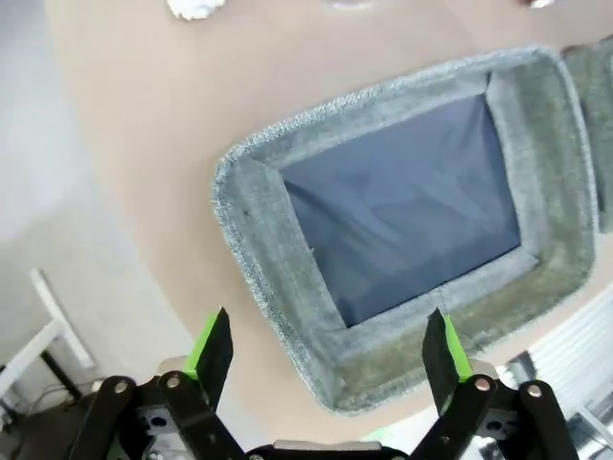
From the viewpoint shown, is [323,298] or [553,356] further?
[553,356]

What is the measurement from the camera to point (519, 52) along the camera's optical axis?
19.5 cm

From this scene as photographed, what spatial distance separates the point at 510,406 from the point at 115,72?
0.344 metres

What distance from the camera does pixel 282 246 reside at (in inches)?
11.42

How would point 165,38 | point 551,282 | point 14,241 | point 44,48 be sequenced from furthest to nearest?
point 14,241
point 44,48
point 551,282
point 165,38

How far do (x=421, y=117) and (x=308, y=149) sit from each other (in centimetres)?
10.3

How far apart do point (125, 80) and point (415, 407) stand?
1.506 feet

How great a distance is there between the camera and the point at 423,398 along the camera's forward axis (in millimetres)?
366

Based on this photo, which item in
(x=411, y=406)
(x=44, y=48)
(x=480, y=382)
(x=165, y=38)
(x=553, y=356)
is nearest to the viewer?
(x=480, y=382)

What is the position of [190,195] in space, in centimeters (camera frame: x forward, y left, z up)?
(28.2, 10.3, 3.3)

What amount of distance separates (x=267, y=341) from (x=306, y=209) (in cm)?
13.4

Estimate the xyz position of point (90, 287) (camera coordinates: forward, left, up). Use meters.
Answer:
(1.180, 0.878, -0.206)

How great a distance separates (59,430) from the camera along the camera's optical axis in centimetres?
95.5

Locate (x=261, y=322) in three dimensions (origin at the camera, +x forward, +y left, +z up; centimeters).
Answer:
(31.8, 4.7, -8.2)

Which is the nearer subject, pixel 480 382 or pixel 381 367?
pixel 480 382

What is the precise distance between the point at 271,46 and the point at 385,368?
0.966ft

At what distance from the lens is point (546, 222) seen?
30.2 centimetres

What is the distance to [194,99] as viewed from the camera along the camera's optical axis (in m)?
0.263

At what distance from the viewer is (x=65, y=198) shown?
1.088m

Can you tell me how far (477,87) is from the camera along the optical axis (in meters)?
0.271

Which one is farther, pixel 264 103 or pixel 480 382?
pixel 264 103

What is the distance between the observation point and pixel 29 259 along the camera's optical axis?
1123 millimetres

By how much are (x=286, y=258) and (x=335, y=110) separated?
0.139 m
